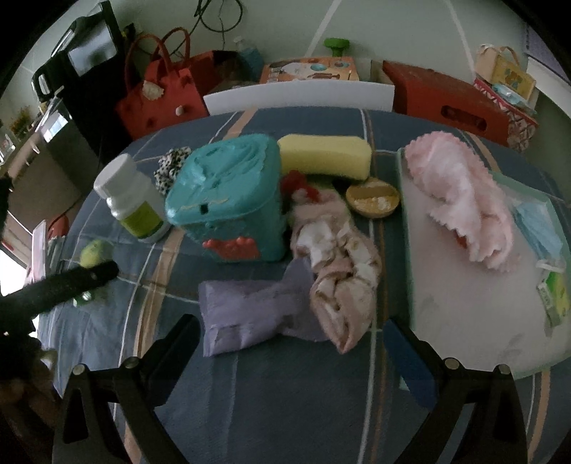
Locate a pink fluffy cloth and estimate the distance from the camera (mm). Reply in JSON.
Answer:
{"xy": [460, 199], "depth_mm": 121}

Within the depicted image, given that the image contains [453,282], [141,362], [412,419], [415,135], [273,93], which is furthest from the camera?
[273,93]

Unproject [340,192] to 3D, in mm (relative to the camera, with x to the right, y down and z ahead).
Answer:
(53, -60, 214)

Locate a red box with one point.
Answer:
(449, 100)

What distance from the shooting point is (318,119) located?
0.999 feet

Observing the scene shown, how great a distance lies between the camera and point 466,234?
0.388 ft

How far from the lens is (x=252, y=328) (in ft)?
0.466

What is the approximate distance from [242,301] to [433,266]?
162mm

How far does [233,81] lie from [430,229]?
1.811ft

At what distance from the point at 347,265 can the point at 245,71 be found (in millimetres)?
674

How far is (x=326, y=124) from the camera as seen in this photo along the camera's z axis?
0.963 ft

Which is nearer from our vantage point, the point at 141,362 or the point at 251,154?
the point at 141,362

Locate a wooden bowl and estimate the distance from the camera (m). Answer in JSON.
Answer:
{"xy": [373, 196], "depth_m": 0.189}

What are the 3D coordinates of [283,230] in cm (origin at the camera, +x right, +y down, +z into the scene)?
(-0.4, -1.7, 16.8)

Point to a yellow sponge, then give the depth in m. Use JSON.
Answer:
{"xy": [324, 155], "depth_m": 0.189}

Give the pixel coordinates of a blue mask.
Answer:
(542, 228)

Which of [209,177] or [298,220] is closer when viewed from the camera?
[209,177]

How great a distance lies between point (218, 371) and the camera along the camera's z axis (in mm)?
149

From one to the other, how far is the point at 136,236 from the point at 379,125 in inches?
14.66

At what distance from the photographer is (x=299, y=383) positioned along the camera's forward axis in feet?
0.456

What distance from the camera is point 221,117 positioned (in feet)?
1.185

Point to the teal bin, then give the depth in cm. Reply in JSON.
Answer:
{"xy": [228, 199], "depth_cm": 12.2}

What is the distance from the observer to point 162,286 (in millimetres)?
194
